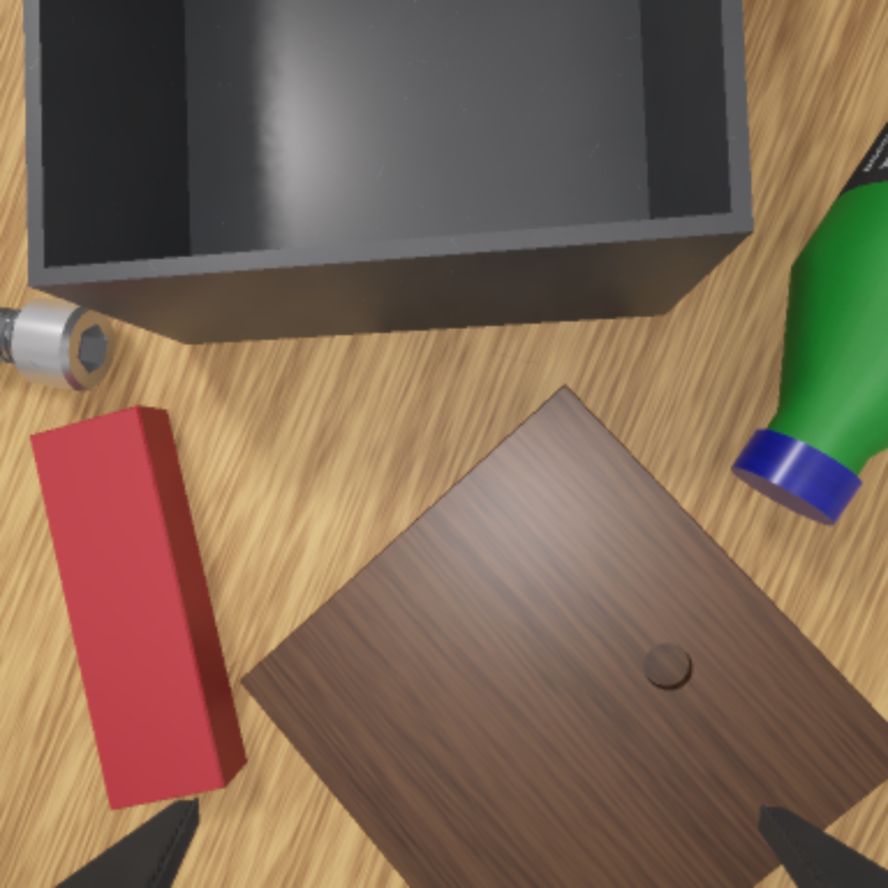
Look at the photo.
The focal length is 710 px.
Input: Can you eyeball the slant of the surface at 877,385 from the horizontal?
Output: 26 deg
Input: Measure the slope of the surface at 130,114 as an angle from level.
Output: 90 deg
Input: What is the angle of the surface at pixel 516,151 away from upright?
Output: 90 deg
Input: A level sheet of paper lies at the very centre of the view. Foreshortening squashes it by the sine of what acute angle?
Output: 85 deg
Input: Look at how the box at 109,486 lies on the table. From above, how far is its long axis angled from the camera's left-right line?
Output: 76 deg
